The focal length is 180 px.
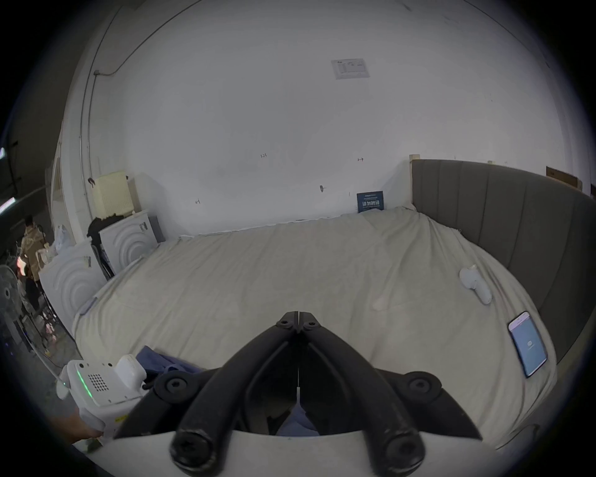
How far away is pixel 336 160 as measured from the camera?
1.03m

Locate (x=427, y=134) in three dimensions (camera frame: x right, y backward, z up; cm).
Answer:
(87.9, -84.3, 70.2)

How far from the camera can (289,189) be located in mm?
1147

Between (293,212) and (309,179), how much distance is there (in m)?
0.25

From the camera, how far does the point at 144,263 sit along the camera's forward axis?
0.87 m

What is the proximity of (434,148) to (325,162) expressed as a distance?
31.24 inches

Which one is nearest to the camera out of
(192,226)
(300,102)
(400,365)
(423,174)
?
(400,365)

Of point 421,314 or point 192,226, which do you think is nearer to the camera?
point 421,314

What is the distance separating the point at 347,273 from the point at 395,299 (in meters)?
0.17

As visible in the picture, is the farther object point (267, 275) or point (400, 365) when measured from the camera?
point (267, 275)

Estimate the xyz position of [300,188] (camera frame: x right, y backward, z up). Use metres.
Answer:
(0.020, -1.132, 0.334)

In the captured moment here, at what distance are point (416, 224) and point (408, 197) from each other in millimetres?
471

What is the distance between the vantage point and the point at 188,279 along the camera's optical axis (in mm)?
632

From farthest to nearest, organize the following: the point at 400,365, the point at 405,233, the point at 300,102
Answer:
the point at 300,102 → the point at 405,233 → the point at 400,365

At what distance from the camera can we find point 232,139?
1.05 m

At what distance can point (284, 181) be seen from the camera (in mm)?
1131

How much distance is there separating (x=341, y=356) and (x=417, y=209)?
1.08m

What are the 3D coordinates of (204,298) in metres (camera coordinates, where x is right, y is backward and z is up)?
(-0.307, -0.504, -0.195)

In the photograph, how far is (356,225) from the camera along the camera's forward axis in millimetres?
851

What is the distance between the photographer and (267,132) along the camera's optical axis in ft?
3.31

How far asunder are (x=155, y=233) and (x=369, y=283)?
75.39 inches

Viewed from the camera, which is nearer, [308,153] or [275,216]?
[308,153]

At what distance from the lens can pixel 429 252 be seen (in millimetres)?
478
